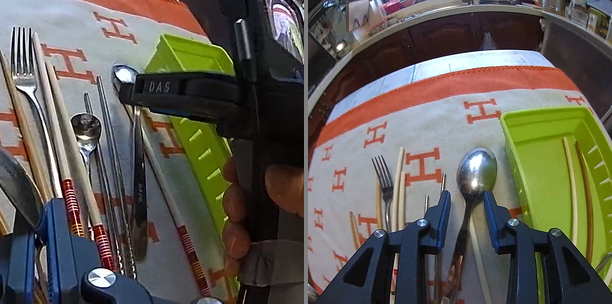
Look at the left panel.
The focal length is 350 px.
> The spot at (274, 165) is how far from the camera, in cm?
17.6cm
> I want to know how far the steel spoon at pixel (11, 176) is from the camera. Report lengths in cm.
10.3cm
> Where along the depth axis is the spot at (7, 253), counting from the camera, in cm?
8.8cm
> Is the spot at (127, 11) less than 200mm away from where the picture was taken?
no
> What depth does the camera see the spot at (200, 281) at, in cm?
27.0cm
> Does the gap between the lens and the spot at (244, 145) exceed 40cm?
no
